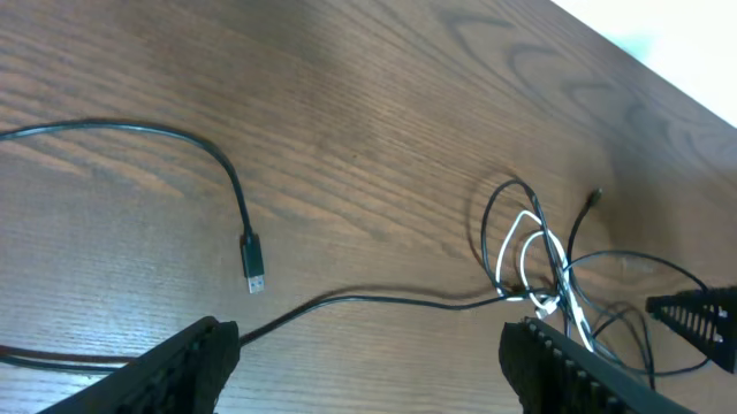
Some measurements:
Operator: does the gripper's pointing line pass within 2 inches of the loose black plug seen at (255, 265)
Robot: No
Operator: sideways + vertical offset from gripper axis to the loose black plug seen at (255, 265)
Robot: 9.2 centimetres left / 10.0 centimetres down
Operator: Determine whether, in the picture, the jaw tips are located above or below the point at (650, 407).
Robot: Above
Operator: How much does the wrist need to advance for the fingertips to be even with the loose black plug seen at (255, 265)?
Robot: ~17.6 centimetres
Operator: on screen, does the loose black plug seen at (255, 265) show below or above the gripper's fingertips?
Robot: Above
